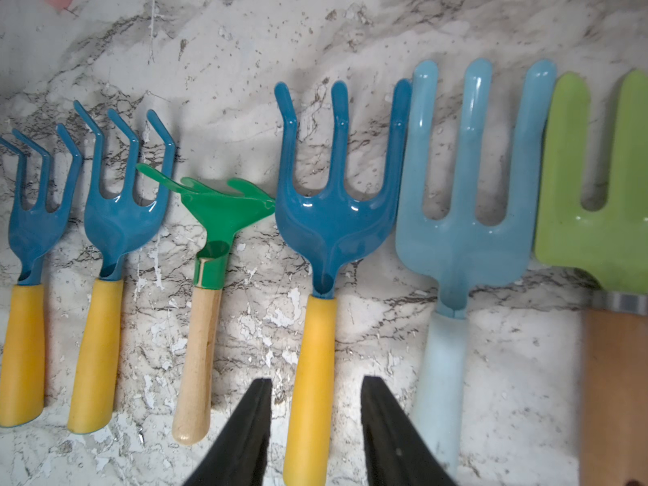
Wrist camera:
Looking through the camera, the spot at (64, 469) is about 203 mm away.
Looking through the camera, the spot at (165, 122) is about 179 mm away.
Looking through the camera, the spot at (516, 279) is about 139 mm away.
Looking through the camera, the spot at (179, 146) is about 179 mm away.
